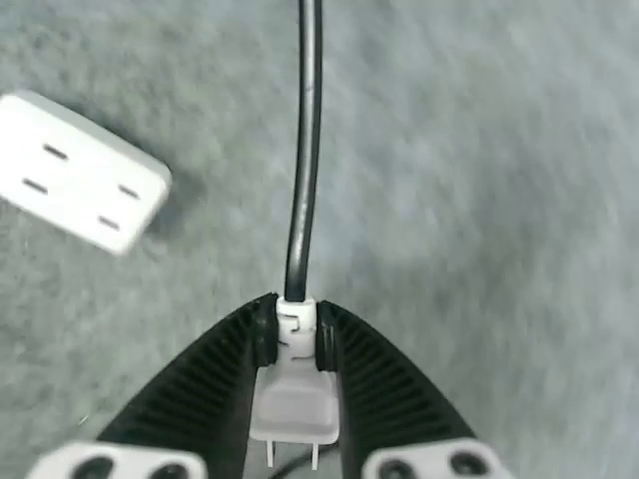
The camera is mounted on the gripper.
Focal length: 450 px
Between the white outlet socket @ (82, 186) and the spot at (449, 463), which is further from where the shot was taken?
the white outlet socket @ (82, 186)

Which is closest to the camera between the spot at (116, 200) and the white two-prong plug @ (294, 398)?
the white two-prong plug @ (294, 398)

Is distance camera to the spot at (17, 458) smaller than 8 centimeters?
no

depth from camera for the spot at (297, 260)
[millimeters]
120 millimeters

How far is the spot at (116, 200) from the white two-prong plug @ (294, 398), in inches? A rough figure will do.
3 inches

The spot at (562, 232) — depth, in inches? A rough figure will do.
9 inches

